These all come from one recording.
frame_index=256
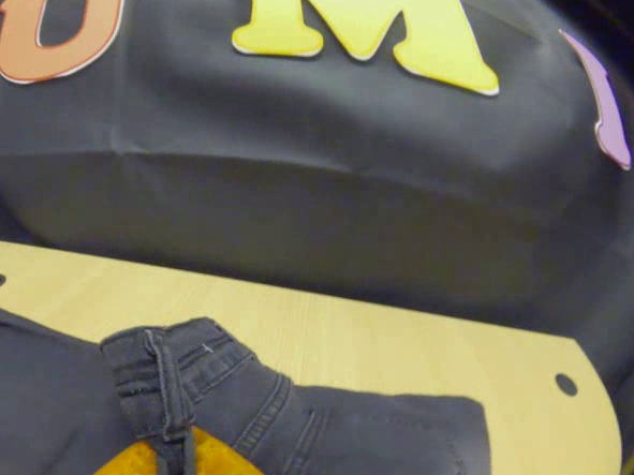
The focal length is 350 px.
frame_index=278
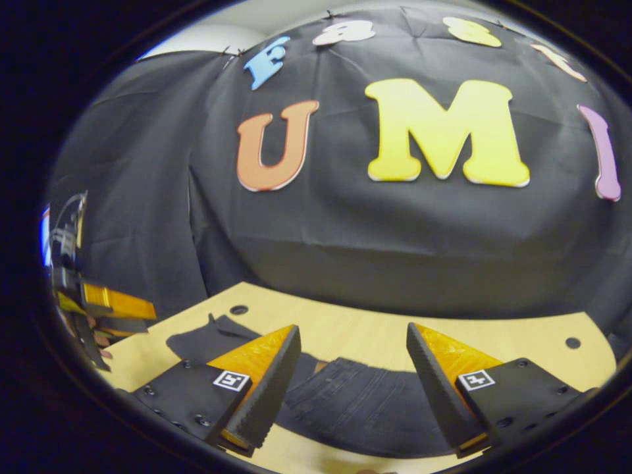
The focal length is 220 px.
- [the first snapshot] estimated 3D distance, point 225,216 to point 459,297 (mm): 387
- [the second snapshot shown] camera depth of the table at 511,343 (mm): 238
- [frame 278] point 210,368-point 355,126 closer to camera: point 210,368
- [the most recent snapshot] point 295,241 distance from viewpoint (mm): 573
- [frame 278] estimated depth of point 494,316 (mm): 349
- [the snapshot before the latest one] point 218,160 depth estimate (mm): 441
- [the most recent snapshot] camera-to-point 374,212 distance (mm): 448
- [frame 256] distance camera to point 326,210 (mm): 476
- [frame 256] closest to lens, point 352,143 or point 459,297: point 352,143
